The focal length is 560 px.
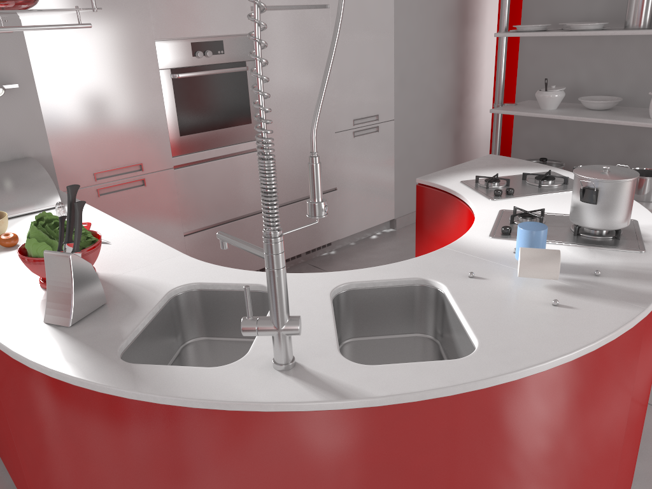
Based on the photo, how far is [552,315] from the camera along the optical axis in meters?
1.36

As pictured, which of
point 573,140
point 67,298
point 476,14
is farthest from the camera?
point 476,14

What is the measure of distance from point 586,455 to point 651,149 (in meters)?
3.16

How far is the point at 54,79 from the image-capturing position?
2557 mm

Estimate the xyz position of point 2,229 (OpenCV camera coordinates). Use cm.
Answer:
(-116, -5, 202)

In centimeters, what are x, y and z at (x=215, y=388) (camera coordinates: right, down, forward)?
(-23, 29, 115)

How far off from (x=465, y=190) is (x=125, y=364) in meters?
1.59

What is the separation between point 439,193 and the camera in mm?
2476

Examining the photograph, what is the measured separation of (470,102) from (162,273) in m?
3.72

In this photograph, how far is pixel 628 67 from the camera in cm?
382

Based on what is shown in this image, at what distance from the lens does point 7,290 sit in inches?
64.7

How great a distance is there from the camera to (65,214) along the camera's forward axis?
2.26 metres

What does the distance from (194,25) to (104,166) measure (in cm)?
87

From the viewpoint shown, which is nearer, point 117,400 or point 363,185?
point 117,400

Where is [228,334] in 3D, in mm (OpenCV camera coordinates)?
(-288, 267, 1676)

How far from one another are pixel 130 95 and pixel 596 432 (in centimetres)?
248

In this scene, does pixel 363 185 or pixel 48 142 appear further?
pixel 363 185

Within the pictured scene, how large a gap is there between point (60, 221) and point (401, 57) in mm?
3150

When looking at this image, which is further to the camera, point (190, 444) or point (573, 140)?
point (573, 140)

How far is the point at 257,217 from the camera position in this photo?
3.53 m

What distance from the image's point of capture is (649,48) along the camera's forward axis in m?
3.69

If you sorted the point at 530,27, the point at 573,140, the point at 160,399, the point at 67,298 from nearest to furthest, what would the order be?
the point at 160,399 < the point at 67,298 < the point at 530,27 < the point at 573,140

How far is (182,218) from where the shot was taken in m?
3.17
